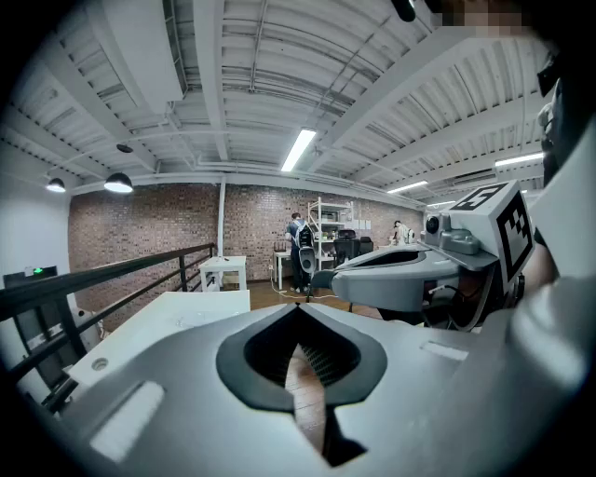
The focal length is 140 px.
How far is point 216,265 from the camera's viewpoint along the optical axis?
1713mm

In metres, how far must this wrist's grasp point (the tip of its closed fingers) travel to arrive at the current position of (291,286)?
3.122

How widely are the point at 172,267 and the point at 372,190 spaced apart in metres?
5.810

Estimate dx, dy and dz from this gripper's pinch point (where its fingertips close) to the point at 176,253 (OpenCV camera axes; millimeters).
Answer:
(-1318, 154, 1129)

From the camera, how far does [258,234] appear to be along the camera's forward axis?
324.2 centimetres

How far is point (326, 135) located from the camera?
2.168m

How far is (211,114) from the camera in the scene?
1.309 meters

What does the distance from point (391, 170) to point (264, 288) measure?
3.867 meters

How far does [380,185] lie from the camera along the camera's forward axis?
4.547 metres

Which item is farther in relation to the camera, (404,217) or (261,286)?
(404,217)

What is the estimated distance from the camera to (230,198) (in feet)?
9.993

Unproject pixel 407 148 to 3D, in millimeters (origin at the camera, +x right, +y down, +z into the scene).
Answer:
(2237, -1761, 2170)

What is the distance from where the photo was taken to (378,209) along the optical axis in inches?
178.83

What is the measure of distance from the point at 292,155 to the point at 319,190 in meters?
1.842

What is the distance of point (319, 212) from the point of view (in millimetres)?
3041

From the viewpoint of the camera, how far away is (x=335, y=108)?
1615 mm

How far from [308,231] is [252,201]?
1.578 meters

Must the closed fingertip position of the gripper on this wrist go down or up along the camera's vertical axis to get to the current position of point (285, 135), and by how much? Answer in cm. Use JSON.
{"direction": "up", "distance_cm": 161.9}

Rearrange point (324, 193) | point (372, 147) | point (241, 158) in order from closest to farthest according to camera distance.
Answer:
point (372, 147), point (241, 158), point (324, 193)

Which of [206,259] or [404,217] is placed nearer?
[206,259]

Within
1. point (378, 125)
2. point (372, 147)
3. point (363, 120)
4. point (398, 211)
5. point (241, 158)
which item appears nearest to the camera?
point (363, 120)

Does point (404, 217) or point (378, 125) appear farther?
point (404, 217)

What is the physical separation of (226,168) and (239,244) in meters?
1.712

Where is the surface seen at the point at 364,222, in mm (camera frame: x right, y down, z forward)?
(2164, -408, 4295)

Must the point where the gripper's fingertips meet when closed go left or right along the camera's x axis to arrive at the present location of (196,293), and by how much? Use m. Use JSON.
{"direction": "left", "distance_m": 0.675}

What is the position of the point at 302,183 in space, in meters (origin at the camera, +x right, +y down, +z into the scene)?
(0.117, -1.363, 3.574)

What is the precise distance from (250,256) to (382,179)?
4589mm
